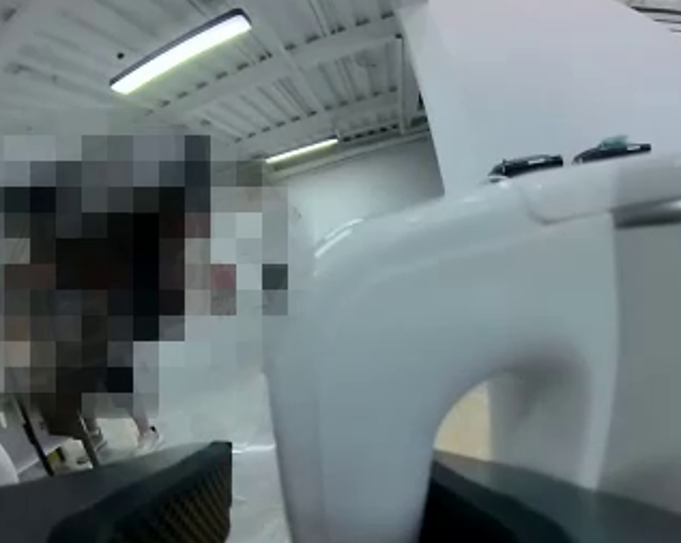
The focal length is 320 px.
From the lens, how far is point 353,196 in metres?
4.88

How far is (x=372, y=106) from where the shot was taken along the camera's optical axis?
4.17 meters

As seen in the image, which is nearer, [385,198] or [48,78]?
[48,78]

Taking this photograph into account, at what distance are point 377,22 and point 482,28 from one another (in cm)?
87.8

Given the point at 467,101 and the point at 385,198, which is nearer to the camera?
the point at 467,101

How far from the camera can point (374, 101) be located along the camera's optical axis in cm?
412.3

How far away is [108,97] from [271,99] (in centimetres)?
179.3

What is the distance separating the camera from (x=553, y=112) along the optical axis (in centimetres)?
231.9

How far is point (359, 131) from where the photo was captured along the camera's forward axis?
4.60 meters

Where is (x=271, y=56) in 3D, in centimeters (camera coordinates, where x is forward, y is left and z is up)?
(270.2, 60.2, 201.6)

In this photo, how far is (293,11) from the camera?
2124 millimetres

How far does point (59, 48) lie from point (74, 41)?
0.12 metres

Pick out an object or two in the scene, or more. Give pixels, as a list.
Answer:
- handle (353,445)

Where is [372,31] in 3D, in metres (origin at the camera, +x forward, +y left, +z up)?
(2.478, -0.314, 2.074)

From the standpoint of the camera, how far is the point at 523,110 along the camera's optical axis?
233.4 centimetres

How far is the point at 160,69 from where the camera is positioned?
1897 mm

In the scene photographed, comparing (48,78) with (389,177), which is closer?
(48,78)

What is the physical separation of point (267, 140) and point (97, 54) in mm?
2811
